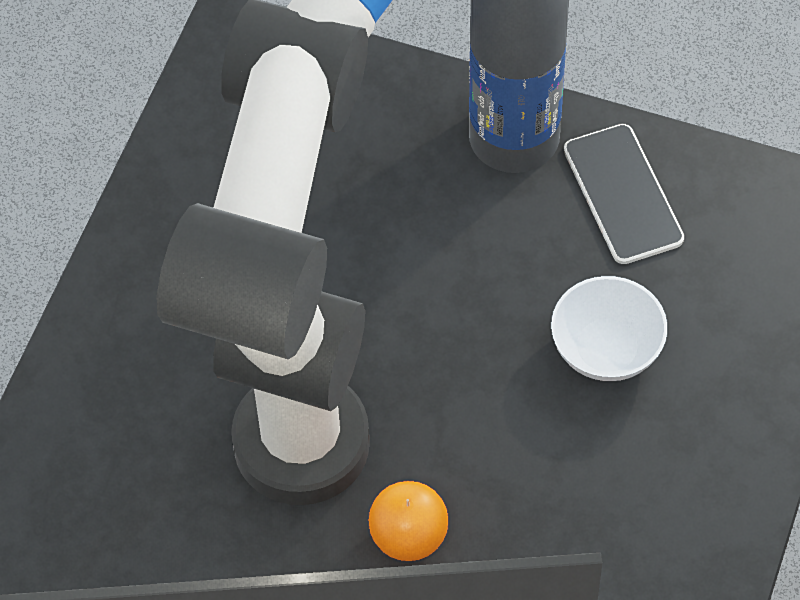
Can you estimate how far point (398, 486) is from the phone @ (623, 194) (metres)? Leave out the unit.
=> 0.39
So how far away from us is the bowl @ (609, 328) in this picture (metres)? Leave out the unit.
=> 2.29
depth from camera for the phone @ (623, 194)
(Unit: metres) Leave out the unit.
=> 2.36
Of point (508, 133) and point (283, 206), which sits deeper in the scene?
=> point (508, 133)
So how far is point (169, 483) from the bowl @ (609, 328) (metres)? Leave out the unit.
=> 0.43
